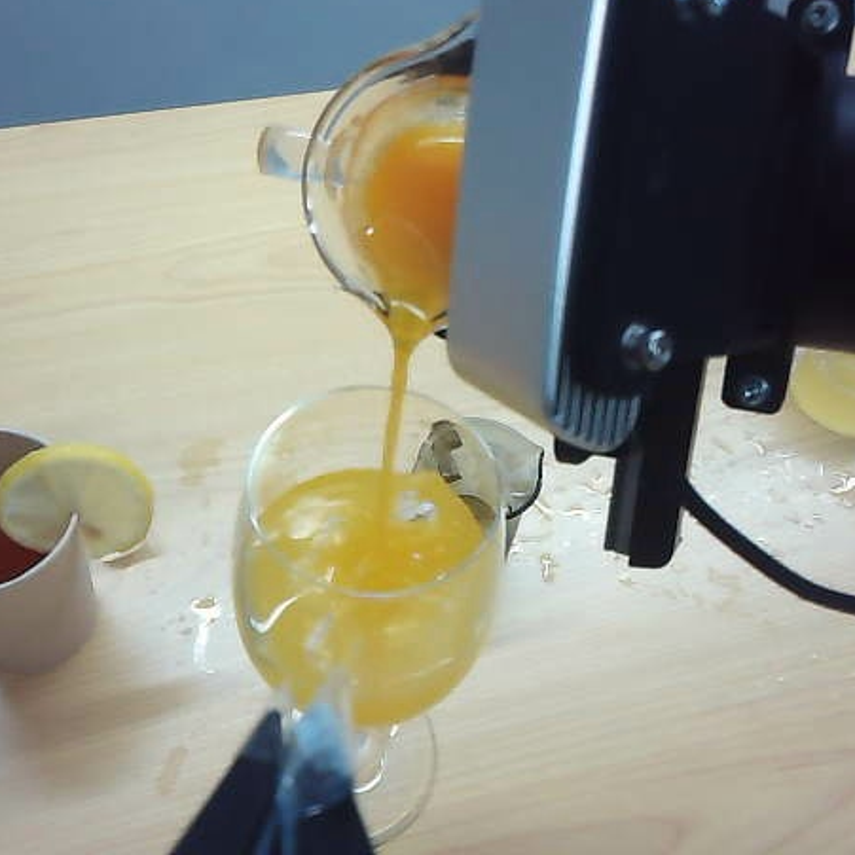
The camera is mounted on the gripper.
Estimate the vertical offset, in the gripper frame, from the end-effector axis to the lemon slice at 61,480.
down by 10.3 centimetres
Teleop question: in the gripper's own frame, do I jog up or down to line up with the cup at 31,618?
down
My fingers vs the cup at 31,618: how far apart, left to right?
left by 12.7 centimetres
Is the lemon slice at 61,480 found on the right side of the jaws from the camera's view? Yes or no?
no
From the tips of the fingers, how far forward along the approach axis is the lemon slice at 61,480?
20.3 centimetres
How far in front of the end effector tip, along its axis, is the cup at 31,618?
18.9 centimetres
